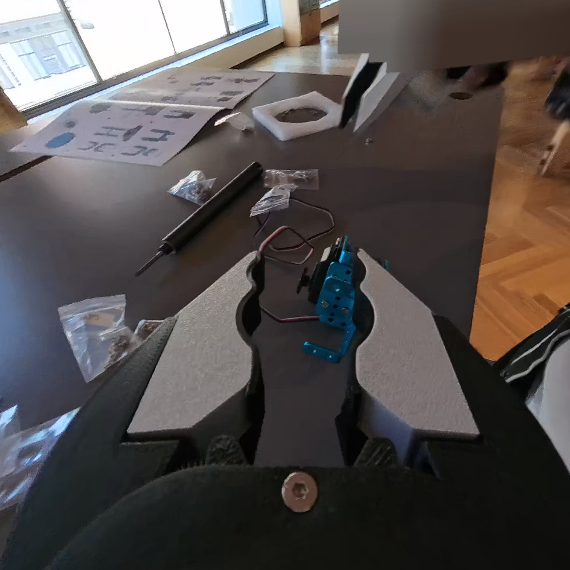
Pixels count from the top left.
Seen from the camera, the point at (417, 303) lies at a depth of 10 centimeters.
Seen from the camera, the point at (30, 225) lies at a depth of 35 centimeters.
Seen from the camera, the point at (184, 437) lies at a depth of 7 centimeters.
Seen from the camera, the point at (480, 362) lies at a depth of 7 centimeters.
Seen from the camera, the point at (95, 231) lies at a depth of 33 centimeters.
Seen from the camera, the point at (185, 355) lies at a depth of 8 centimeters.
Going straight from the point at (184, 437) to the point at (95, 231) covers 33 centimeters.
